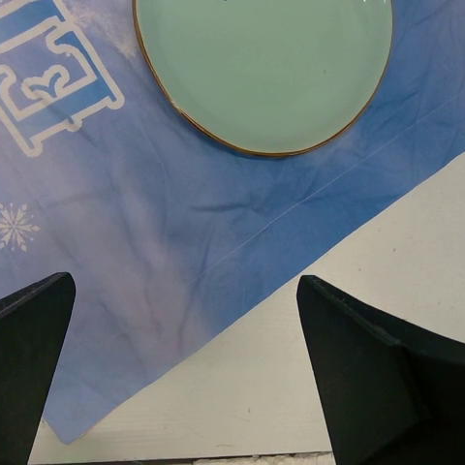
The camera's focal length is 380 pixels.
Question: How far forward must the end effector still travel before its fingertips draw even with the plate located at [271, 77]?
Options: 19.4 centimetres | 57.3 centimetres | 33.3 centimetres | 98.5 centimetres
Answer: 19.4 centimetres

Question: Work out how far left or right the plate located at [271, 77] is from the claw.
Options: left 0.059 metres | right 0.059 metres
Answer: right 0.059 metres

